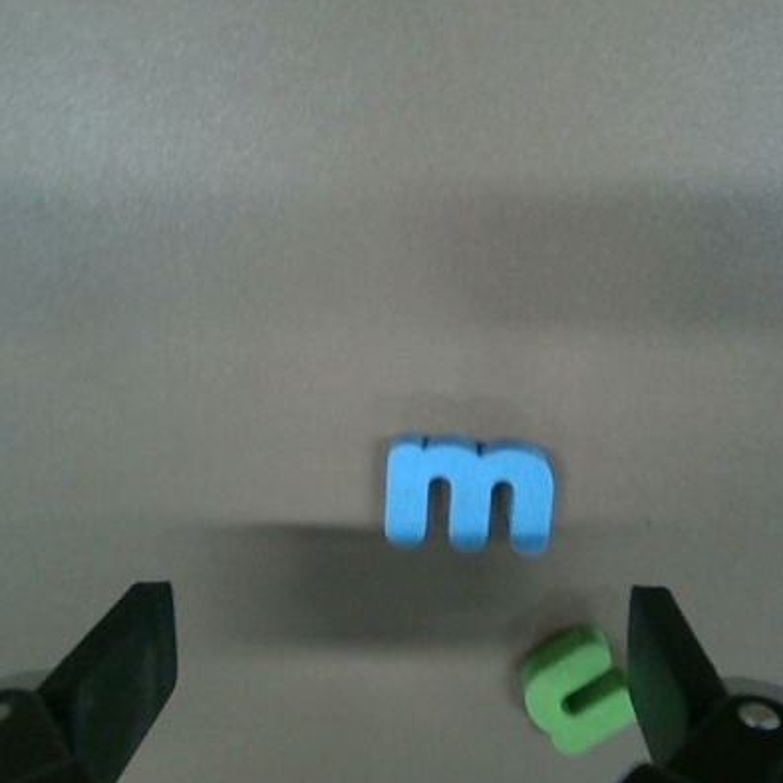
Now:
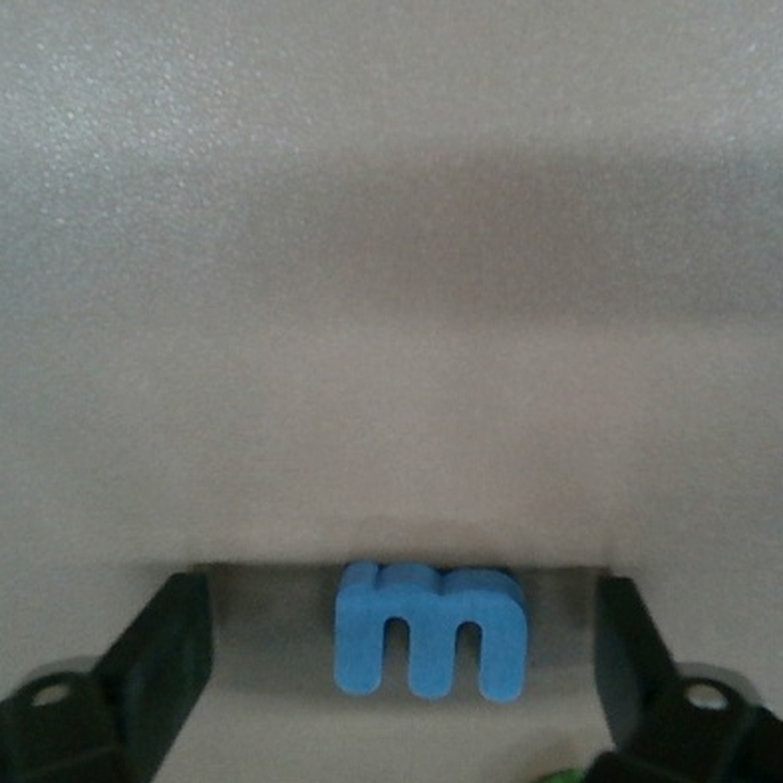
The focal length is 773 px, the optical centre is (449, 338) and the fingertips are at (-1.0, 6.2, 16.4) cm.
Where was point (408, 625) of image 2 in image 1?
[450, 484]
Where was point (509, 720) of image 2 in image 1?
[536, 583]
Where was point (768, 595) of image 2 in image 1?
[757, 471]
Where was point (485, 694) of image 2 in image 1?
[516, 548]
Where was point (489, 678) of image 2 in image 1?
[520, 533]
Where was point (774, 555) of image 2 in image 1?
[762, 436]
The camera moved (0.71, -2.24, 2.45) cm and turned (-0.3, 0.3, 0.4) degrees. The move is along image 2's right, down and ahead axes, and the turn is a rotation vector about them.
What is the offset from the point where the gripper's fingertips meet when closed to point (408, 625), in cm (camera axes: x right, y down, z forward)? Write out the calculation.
Match in image 1: (450, 484)
Lens distortion: small
Without the rotation = (450, 484) rotated by (0.3, -0.3, -0.4) degrees = (447, 480)
Disparity in y = 480 - 625 = -145 px
Pixels from centre = 480 - 338 = 142 px
Depth = (focal length * move down - pixels from centre * move ahead) / disparity = (773 * (-2.24) - 142 * 2.45) / (-145) = (-1731.52 - 347.9) / (-145) = -2079.42 / (-145) = 14.3 cm
Right of the camera = (x - centre x) * depth / focal length = (408 - 449) * 14.3 / 773 = -0.8 cm
Down from the camera = (y - centre y) * depth / focal length = (625 - 338) * 14.3 / 773 = 5.3 cm
From the fingertips = (right, down, depth) - fingertips = (-0.8, 5.3, 14.3) - (-1.0, 6.2, 16.4) = (0.2, -0.9, -2.1) cm
Would the fingertips close on that exact spot? maybe
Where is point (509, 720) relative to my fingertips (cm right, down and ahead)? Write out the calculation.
Match in image 1: (536, 583)
Lens distortion: small
Without the rotation = (536, 583) rotated by (0.3, -0.3, -0.4) degrees = (533, 578)
Disparity in y = 578 - 720 = -142 px
Pixels from centre = 578 - 338 = 240 px
Depth = (focal length * move down - pixels from centre * move ahead) / disparity = (773 * (-2.24) - 240 * 2.45) / (-142) = (-1731.52 - 588) / (-142) = -2319.52 / (-142) = 16.3 cm
Right of the camera = (x - centre x) * depth / focal length = (509 - 449) * 16.3 / 773 = 1.3 cm
Down from the camera = (y - centre y) * depth / focal length = (720 - 338) * 16.3 / 773 = 8.1 cm
From the fingertips = (right, down, depth) - fingertips = (1.3, 8.1, 16.3) - (-1.0, 6.2, 16.4) = (2.3, 1.9, -0.1) cm
Would the fingertips close on that exact spot? no
